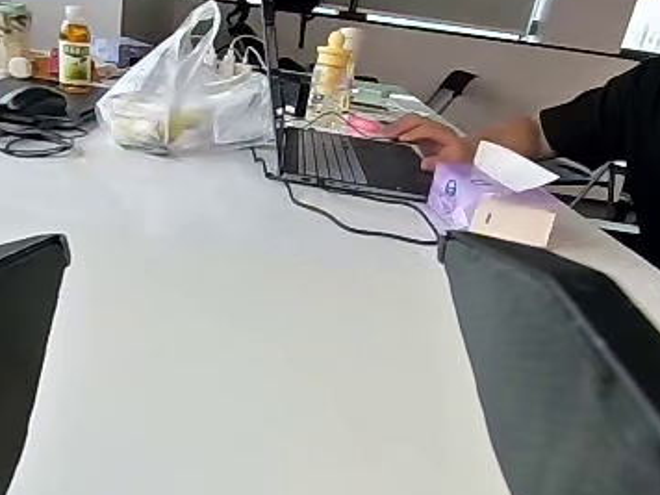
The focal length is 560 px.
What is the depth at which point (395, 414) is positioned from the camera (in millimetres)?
353

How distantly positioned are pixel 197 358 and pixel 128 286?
10.2 cm

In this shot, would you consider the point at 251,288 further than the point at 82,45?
No

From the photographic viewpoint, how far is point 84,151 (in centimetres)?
70.9

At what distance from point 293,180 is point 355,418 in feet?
1.475

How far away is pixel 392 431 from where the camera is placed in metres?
0.338

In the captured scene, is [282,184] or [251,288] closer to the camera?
[251,288]

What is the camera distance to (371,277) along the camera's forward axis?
520 mm

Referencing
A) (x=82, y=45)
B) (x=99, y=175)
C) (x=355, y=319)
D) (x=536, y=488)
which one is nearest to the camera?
(x=536, y=488)

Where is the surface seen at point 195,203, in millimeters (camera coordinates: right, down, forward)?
(-149, -49, 609)

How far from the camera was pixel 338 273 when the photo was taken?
0.514 metres

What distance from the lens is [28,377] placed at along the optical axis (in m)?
0.083

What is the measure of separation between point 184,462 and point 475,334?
22.6 cm

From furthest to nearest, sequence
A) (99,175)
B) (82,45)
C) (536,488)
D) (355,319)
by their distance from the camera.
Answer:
(82,45) > (99,175) > (355,319) > (536,488)

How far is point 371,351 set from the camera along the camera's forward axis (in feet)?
1.345

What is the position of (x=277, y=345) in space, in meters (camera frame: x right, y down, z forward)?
(-0.037, 0.067, 0.390)

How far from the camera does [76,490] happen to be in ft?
0.817

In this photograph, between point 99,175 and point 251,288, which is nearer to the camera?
point 251,288

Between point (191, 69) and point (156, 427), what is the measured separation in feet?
1.820

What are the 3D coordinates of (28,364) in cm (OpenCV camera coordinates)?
(-4.6, 1.8, 8.3)

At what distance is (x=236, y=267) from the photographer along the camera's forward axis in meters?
0.482

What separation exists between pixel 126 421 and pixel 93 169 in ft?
1.434

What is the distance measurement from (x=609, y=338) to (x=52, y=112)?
86.1cm
